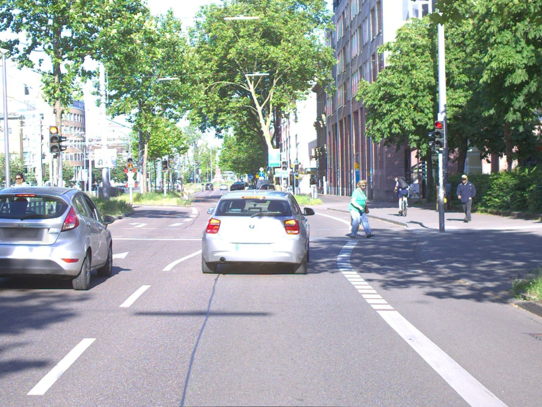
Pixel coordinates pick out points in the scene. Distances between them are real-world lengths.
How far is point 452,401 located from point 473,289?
9.25 metres

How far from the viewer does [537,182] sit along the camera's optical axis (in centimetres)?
4206

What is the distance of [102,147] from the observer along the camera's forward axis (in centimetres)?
5841

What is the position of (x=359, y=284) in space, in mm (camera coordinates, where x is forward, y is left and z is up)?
(17899, -1371, -1234)

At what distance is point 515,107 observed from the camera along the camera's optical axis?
44209 millimetres

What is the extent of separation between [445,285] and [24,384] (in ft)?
33.6

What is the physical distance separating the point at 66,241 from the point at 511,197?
31121mm

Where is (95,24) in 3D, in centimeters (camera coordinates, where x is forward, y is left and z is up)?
(3660, 556, 562)

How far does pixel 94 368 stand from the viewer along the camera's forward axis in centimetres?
963

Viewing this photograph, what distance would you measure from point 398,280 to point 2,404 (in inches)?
446

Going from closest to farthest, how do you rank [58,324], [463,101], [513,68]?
[58,324]
[513,68]
[463,101]

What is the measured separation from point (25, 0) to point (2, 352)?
1118 inches

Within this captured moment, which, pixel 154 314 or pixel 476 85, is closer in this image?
pixel 154 314

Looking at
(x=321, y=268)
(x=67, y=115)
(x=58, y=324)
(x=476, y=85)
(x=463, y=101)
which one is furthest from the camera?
(x=463, y=101)

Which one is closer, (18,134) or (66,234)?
(66,234)

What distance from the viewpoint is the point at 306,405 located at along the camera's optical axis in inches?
319

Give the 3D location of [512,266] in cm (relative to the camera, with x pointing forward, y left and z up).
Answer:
(2053, -426, -111)

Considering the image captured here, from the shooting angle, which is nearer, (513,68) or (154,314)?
(154,314)

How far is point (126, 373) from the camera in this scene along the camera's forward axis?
367 inches

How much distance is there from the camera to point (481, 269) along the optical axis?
66.3ft

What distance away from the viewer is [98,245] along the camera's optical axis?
16.1 m

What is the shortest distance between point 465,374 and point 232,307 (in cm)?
546

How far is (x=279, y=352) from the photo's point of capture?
1056 cm
